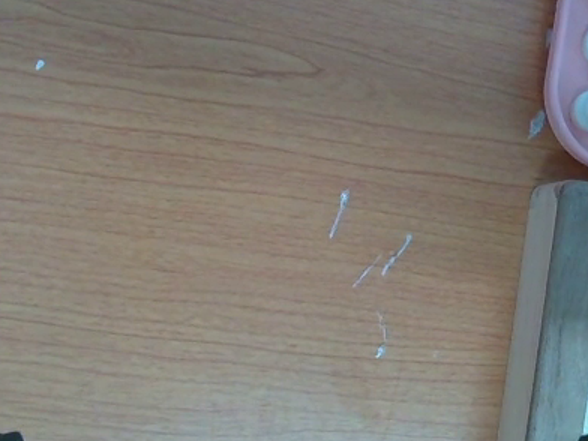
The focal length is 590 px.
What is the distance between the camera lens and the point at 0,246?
8.73 inches

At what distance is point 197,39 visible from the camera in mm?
237

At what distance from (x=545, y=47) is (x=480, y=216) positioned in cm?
8.0

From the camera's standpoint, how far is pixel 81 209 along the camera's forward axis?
0.227 metres

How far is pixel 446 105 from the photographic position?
0.826ft

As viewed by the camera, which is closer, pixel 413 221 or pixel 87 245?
pixel 87 245

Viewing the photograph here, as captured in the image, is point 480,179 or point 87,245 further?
point 480,179

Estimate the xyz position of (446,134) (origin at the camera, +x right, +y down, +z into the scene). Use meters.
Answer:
(0.065, -0.036, 0.251)

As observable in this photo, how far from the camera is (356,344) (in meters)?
0.241

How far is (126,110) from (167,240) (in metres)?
0.053

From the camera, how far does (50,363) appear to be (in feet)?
0.730

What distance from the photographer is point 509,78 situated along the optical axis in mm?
257

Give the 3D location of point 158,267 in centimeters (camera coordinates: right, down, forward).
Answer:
(-5.3, 1.9, 23.1)

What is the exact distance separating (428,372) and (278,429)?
68 millimetres

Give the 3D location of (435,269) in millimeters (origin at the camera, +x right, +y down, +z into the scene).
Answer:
(60, 21, 248)

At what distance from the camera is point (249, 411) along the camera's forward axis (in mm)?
233

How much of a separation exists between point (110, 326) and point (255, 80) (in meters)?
0.113

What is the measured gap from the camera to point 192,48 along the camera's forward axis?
23.7cm

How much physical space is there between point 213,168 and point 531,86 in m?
0.142

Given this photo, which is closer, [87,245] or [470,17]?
[87,245]

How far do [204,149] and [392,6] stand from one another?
9.9cm
